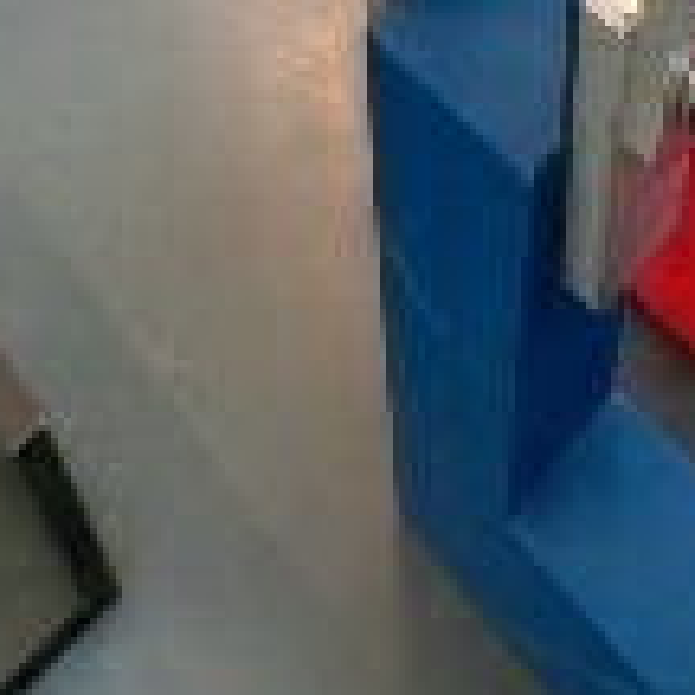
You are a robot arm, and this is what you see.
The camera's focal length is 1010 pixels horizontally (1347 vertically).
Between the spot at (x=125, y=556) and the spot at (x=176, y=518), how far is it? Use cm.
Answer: 1.2 cm
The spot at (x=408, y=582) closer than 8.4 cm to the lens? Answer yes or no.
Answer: no
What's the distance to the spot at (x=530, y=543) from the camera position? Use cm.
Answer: 18.5 cm
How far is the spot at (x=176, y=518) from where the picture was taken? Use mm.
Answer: 221 mm
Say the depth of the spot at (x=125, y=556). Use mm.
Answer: 218 mm
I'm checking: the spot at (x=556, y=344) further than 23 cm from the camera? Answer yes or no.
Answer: no
